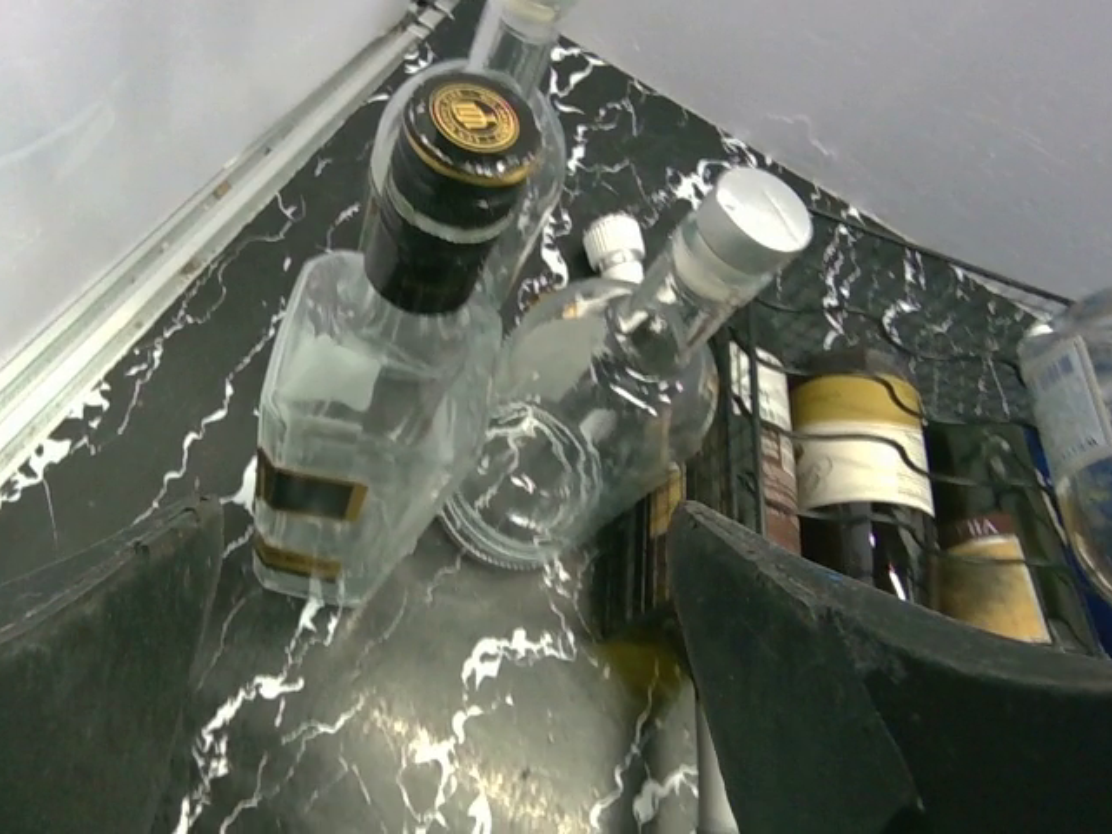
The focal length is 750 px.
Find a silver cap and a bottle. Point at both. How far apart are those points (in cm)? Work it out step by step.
Silver cap: pixel (756, 230), depth ~ 22.1 cm
Bottle: pixel (603, 377), depth ~ 29.1 cm
Gap across the image ~ 5.0 cm
Depth gap = 29.1 - 22.1 = 7.0 cm
Total distance = sqrt(gap across the image**2 + depth gap**2) = sqrt(5.0**2 + 7.0**2) = 8.6 cm
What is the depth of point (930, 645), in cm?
7.6
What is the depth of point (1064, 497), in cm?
36.4
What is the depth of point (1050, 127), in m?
0.536
